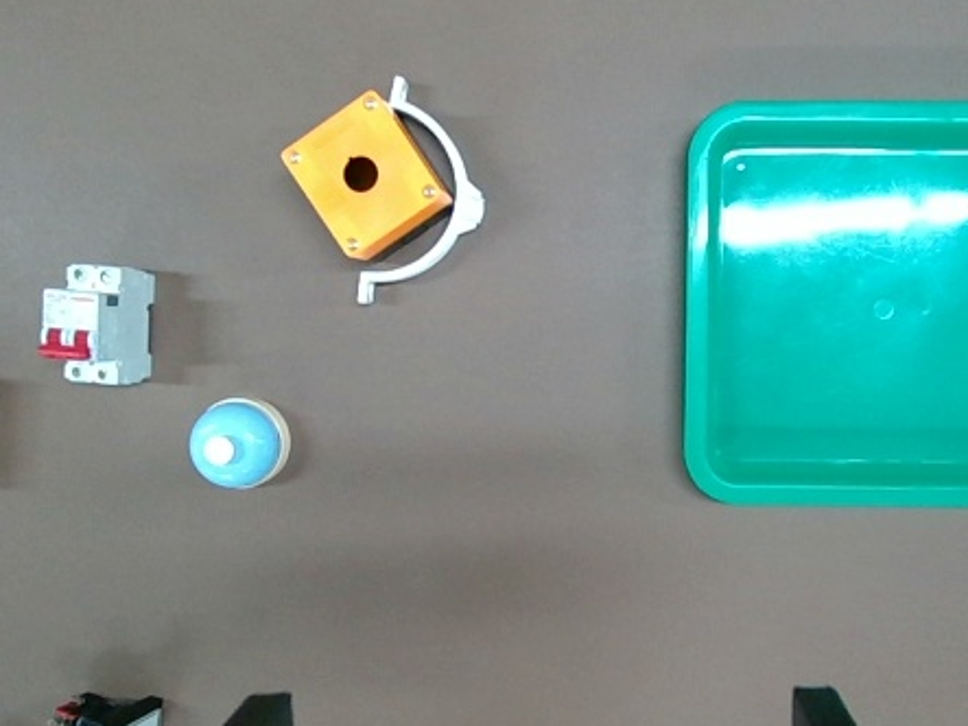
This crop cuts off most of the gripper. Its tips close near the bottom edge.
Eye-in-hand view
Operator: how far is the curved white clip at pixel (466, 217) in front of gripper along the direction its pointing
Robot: 0.42 meters
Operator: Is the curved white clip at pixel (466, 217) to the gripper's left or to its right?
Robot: left
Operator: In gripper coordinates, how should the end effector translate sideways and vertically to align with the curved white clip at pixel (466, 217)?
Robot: left: 0.07 meters; up: 0.13 meters
